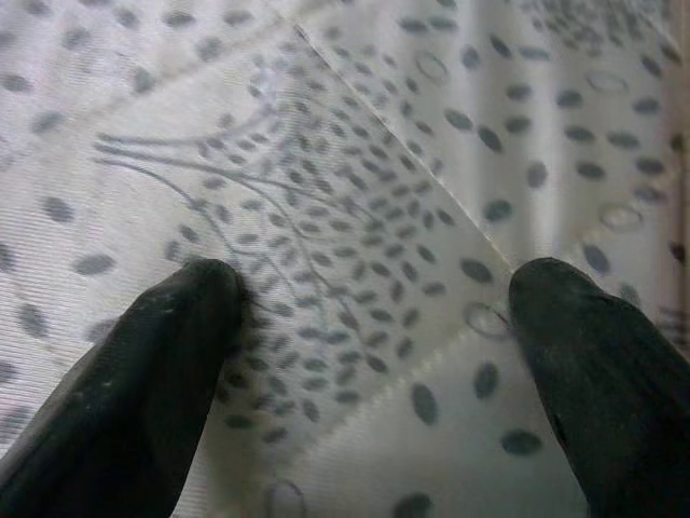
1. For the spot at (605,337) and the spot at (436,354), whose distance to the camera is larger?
The spot at (436,354).
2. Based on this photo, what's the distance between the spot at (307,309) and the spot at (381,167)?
41 mm.
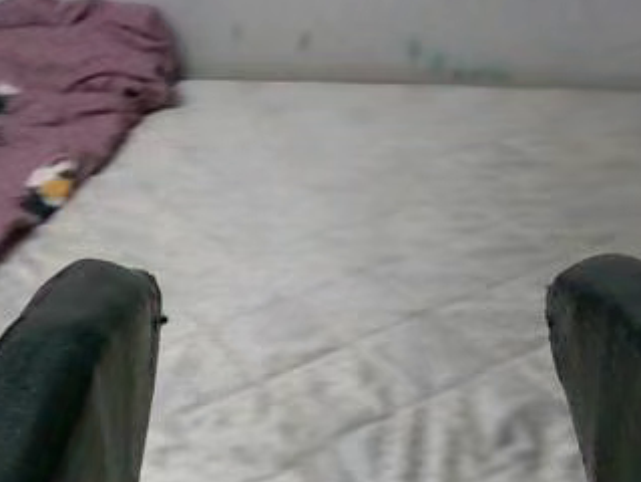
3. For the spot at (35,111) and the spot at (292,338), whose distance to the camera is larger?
The spot at (35,111).
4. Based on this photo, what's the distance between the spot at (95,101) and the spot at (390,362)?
707 mm.
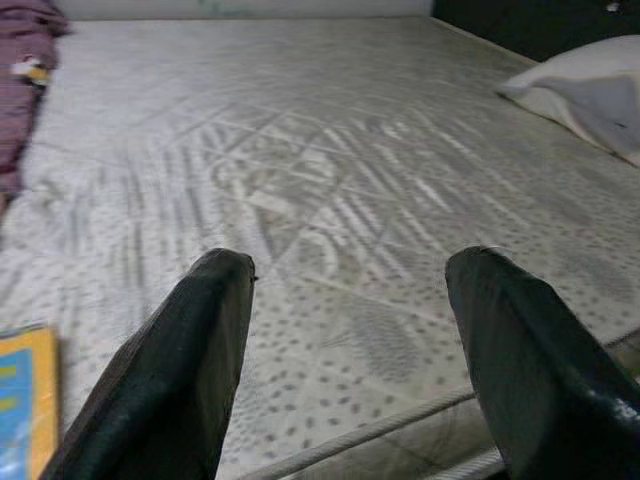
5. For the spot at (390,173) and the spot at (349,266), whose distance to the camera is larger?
The spot at (390,173).
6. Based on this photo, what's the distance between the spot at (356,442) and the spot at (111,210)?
413 mm.
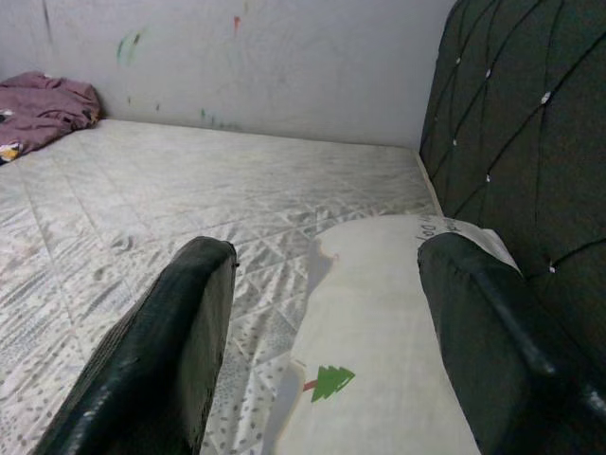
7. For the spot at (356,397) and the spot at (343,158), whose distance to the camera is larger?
The spot at (343,158).
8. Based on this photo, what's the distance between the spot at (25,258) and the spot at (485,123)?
932 mm.
